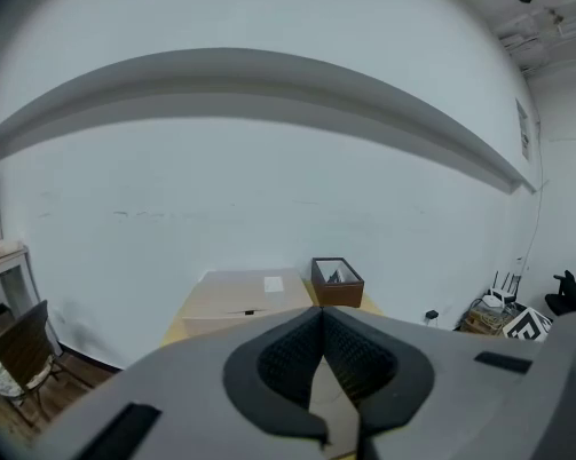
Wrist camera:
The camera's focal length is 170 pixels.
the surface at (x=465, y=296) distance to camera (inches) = 34
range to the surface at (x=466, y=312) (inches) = 36
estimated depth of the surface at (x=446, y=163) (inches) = 24
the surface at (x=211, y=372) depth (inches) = 2
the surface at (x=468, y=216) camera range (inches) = 28
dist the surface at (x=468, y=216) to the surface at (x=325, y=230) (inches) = 38
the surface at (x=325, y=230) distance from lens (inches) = 25
